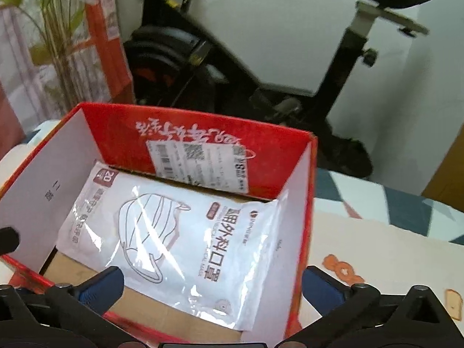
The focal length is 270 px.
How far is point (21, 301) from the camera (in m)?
0.067
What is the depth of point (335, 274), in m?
0.302
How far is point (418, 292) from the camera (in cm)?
7.1
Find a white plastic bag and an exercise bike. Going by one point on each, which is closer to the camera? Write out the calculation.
White plastic bag: pixel (196, 251), depth ≈ 29.1 cm
Exercise bike: pixel (179, 65), depth ≈ 77.9 cm
Depths: 29.1 < 77.9
Closer: white plastic bag
